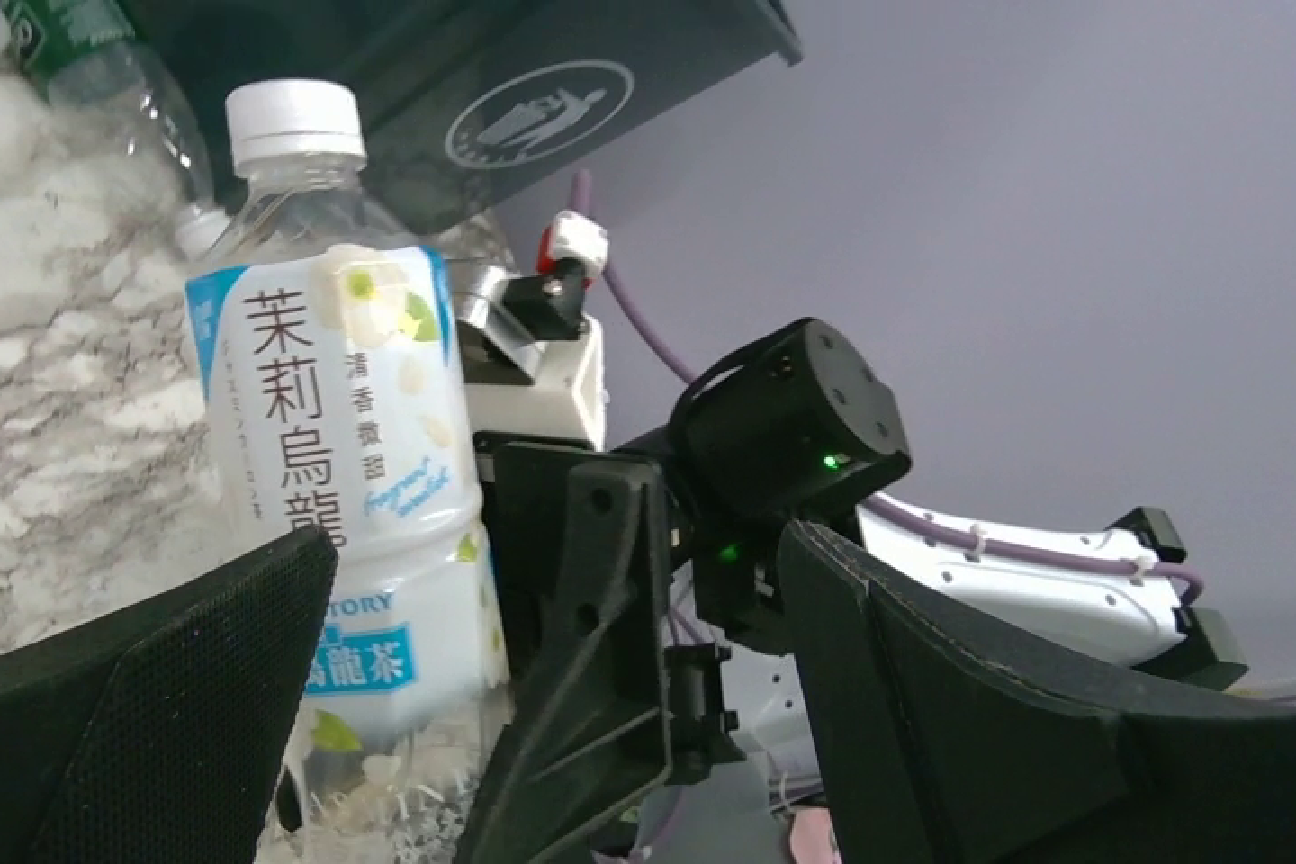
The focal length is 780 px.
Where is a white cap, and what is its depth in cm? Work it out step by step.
Position in the image: (290, 116)
Edges: (229, 129), (358, 118)
Size in the image = √((358 − 229)² + (129 − 118)²) = 129 px
Actual size ≈ 2.9 cm
Distance = focal length × actual size / size in the image = 780 × 2.9 / 129 = 17.5 cm
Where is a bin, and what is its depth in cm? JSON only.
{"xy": [503, 85], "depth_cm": 45.5}
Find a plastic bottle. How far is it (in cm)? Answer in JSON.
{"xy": [89, 63], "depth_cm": 41.3}
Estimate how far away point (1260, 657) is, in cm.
67.7
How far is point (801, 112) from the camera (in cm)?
71.7
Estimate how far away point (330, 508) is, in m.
0.174
